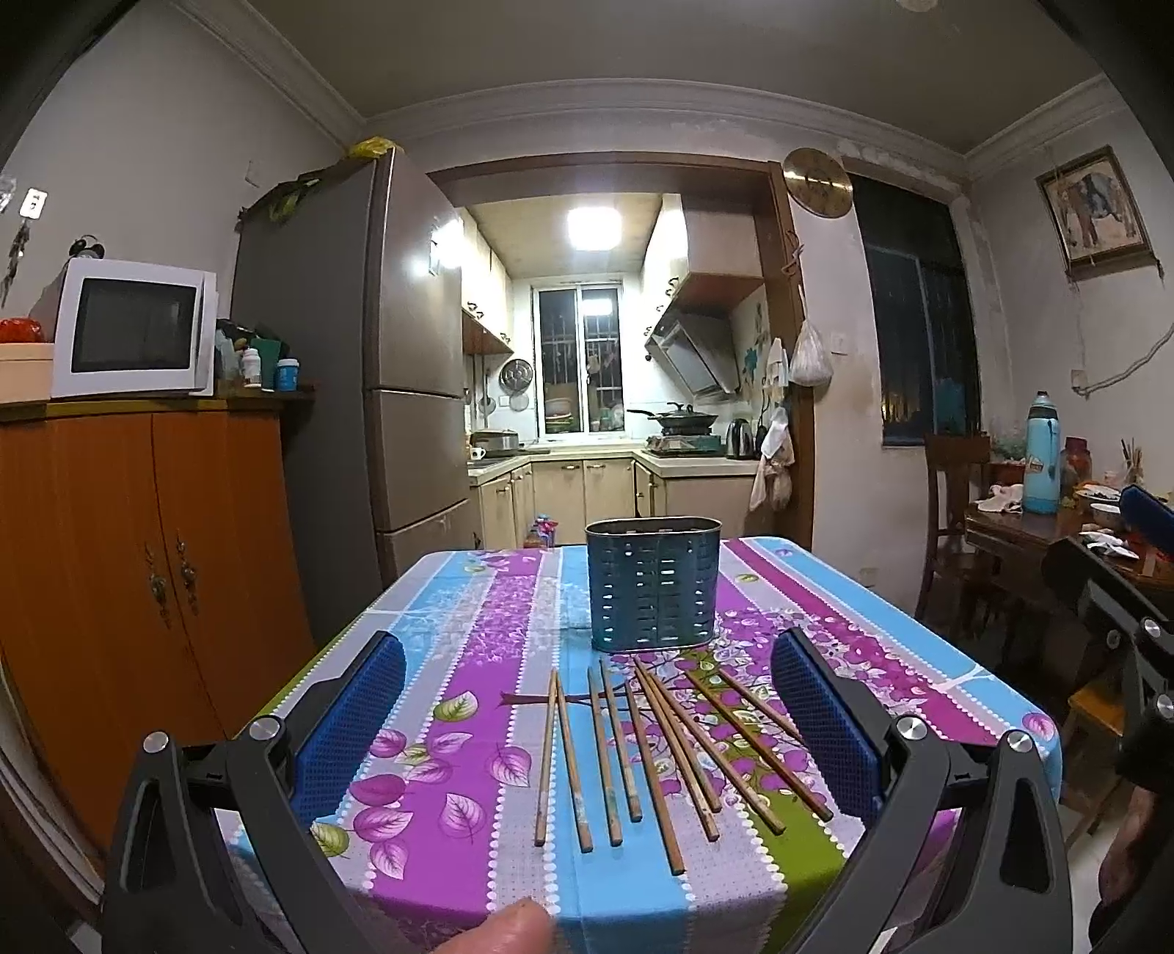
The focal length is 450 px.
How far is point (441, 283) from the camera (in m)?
1.257
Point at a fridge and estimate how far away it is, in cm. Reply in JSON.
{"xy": [348, 279], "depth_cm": 93.8}
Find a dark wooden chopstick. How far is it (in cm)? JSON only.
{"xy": [760, 746], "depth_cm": 30.5}
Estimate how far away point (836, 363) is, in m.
1.551
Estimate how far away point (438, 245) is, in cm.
120.6
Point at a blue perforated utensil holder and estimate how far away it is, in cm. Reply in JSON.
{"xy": [654, 568], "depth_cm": 47.5}
